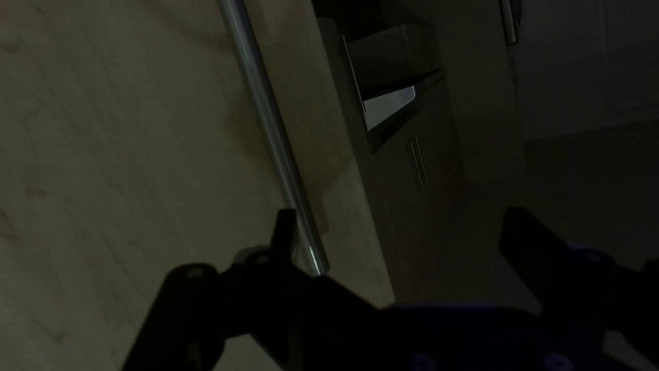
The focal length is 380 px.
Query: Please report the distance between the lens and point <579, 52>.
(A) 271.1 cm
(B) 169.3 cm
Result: A
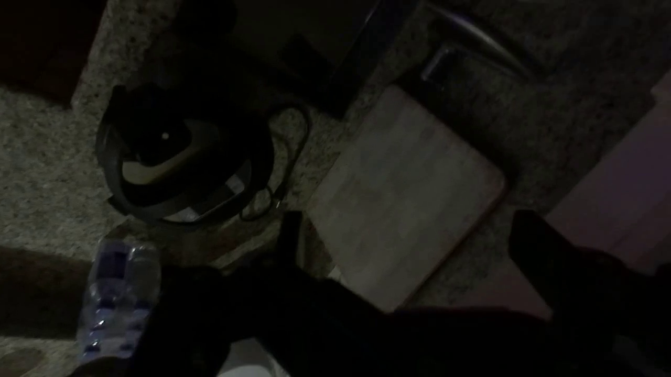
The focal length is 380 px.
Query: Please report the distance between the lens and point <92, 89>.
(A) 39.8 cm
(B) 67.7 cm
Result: B
